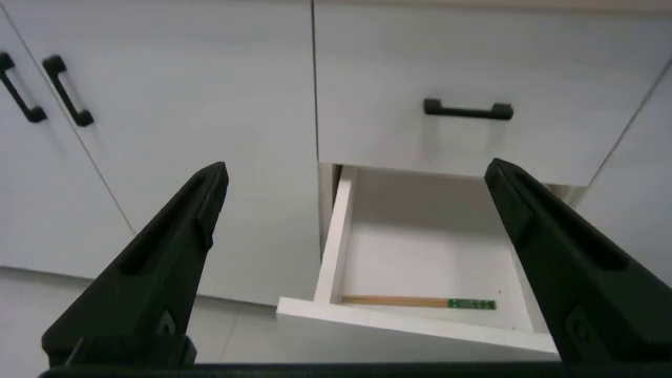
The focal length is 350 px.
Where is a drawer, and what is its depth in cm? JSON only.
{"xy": [568, 64], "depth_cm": 37.8}
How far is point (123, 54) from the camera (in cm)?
44.2
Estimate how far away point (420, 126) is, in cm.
45.0
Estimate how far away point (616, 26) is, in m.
0.35
